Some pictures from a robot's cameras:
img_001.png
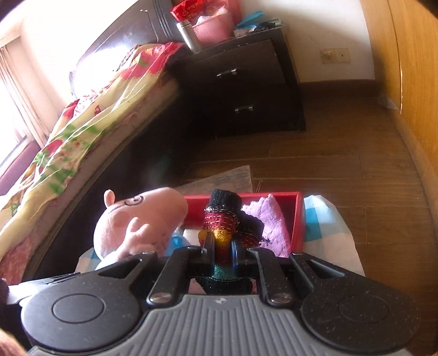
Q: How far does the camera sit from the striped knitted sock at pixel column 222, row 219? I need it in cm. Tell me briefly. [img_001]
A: Looks like 12.9 centimetres.
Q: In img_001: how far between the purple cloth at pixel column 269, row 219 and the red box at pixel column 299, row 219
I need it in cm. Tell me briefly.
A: Roughly 4.2 centimetres in a straight line.
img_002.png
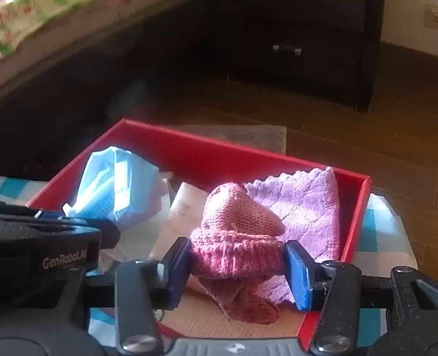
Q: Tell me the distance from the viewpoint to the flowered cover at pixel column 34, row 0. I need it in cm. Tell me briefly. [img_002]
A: Its depth is about 54.4 centimetres.
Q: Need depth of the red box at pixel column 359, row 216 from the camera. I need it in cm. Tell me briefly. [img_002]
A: About 23.6 centimetres from the camera.
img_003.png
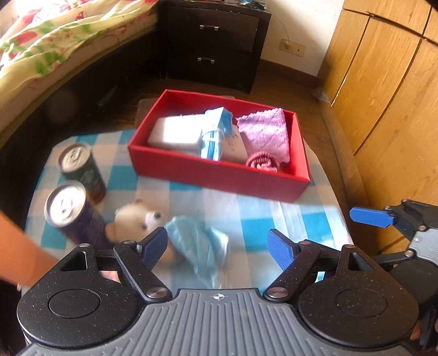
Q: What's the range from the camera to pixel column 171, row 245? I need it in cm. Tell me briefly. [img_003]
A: About 23.4 centimetres.
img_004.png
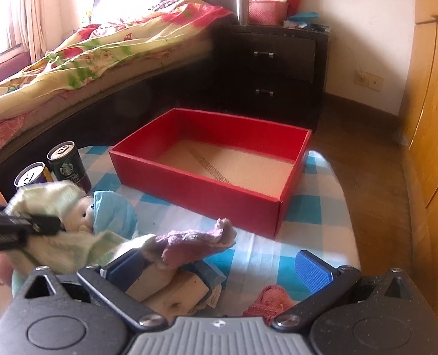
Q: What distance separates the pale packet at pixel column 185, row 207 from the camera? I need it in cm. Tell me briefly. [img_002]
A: 29.9 centimetres or so.
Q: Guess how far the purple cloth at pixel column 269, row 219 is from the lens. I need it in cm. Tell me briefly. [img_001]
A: Somewhere near 24.2 centimetres.
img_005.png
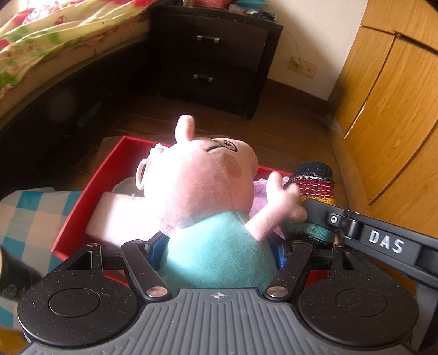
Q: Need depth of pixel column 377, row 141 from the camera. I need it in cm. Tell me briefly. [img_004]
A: Pixel column 377, row 141 sits about 100.4 centimetres away.
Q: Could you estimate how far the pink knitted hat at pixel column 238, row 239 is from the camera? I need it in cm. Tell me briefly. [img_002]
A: Approximately 12.9 centimetres.
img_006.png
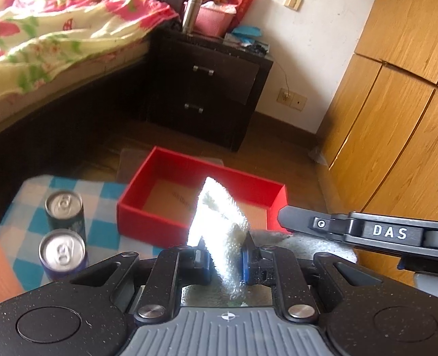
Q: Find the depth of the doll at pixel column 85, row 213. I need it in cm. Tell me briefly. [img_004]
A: Maybe 26.7 centimetres.
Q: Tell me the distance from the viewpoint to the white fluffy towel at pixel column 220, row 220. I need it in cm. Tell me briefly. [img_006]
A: About 13.3 centimetres from the camera.
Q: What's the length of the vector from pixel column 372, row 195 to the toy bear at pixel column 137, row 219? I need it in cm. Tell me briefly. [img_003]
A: Estimated: 69.2 centimetres.
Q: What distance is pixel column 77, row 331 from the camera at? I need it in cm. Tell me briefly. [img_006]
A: That's 4.7 centimetres.
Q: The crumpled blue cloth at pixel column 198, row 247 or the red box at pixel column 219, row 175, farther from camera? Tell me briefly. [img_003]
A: the red box
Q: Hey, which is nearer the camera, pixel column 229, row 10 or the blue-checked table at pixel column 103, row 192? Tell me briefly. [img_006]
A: The blue-checked table at pixel column 103, row 192, it seems.
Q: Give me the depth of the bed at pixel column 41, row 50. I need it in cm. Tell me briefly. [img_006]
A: Its depth is about 47.4 centimetres.
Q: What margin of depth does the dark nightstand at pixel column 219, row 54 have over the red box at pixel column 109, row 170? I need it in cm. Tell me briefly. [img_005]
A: The gap is 49.5 centimetres.
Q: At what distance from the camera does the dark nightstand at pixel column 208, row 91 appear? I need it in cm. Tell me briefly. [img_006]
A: Roughly 110.6 centimetres from the viewpoint.
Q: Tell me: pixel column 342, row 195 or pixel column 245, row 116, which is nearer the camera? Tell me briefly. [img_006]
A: That would be pixel column 342, row 195.
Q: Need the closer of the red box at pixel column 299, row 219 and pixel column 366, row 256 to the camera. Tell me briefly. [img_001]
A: The red box at pixel column 299, row 219 is the nearer one.
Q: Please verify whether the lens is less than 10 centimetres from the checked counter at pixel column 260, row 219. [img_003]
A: no
